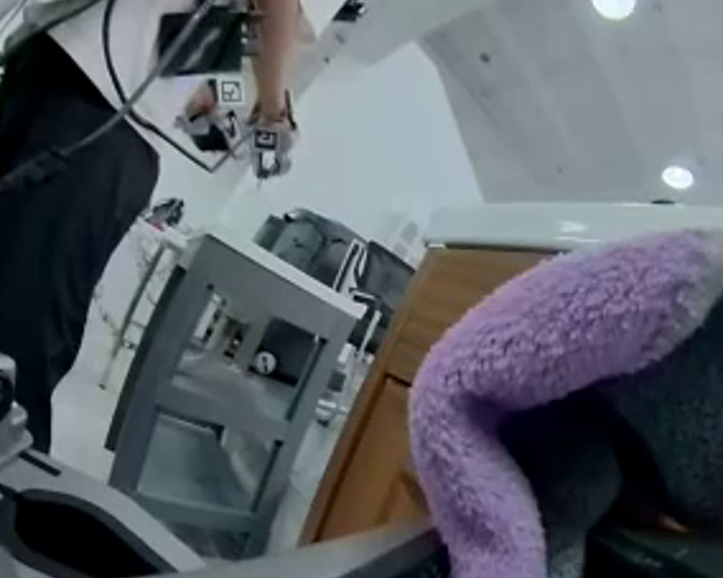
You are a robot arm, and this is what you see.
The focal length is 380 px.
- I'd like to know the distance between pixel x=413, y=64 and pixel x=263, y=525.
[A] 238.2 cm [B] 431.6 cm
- B
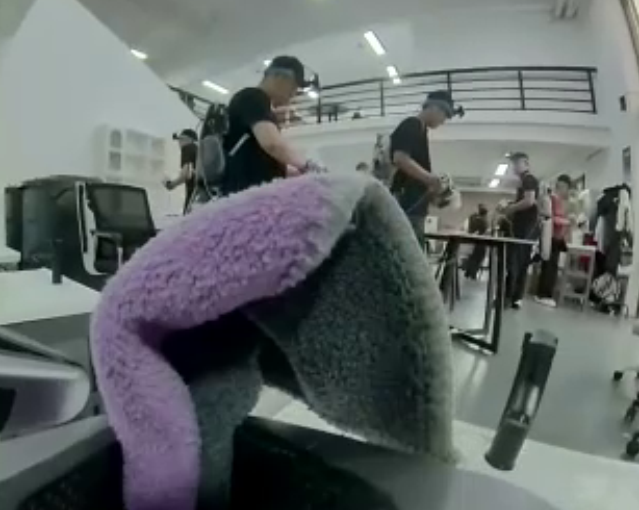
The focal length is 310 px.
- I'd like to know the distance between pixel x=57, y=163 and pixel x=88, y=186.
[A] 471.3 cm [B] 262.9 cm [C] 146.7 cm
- C
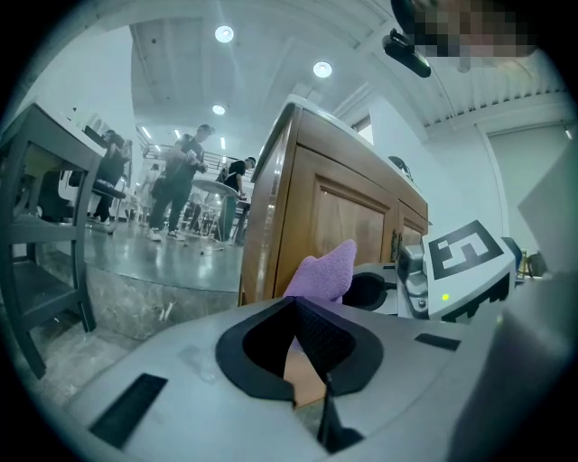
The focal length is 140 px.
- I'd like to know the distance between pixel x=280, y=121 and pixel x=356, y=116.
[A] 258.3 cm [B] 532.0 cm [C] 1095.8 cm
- B
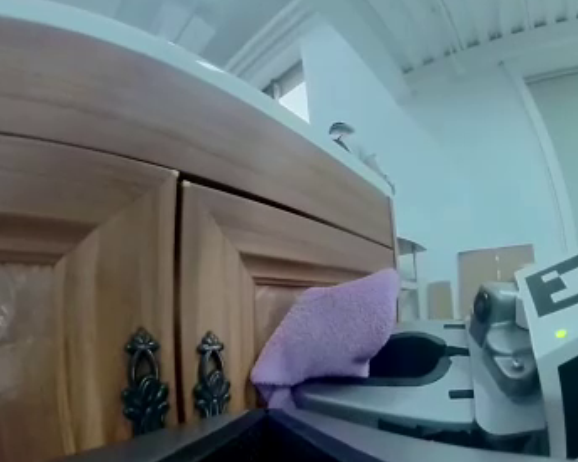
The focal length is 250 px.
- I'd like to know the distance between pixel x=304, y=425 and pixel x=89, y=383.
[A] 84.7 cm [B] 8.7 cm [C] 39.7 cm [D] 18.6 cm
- B
